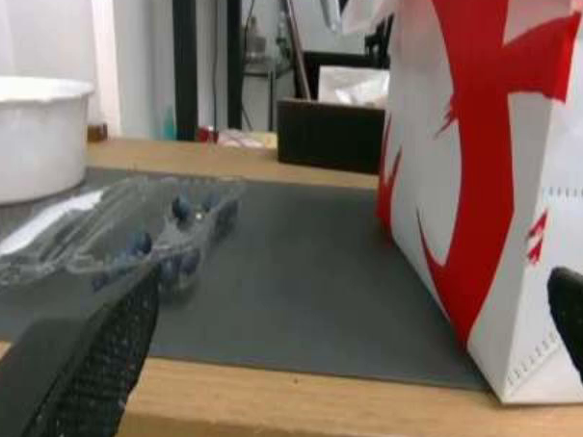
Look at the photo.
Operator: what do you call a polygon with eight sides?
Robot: an octagon
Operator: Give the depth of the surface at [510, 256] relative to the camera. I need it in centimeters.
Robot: 25.1
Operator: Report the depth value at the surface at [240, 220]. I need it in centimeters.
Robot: 52.9
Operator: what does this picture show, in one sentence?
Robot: a gripper's close-up view of a table with an open plastic punnet of blueberries, a white tub and a large white and red package on a dark mat.
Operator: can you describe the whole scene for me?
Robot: a wooden table with a dark grey mat on it holds a clear plastic container with some blueberries, a white round tub and a big white package with bold red brush-like markings. black gripper fingers poke in at the left and right edges. behind the table there's a dark box and a cluttered, blurry room.
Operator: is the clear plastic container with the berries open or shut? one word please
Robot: open
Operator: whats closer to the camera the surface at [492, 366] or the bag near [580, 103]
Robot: bag near [580, 103]
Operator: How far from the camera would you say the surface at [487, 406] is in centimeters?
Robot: 26.0
